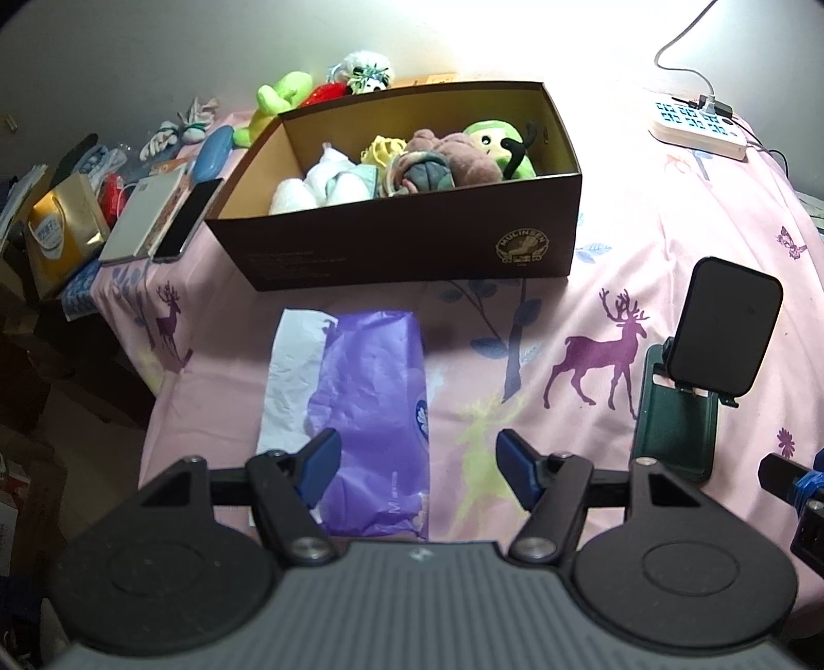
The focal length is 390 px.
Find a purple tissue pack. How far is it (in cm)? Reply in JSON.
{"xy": [370, 394], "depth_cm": 23.2}
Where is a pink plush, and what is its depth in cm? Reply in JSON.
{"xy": [470, 166], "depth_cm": 29.6}
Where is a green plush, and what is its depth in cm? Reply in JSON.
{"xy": [496, 138], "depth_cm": 34.4}
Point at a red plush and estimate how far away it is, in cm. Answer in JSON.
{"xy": [327, 91], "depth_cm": 55.7}
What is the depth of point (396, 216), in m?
0.271
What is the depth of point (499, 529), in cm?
23.1
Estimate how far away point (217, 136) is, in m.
0.578
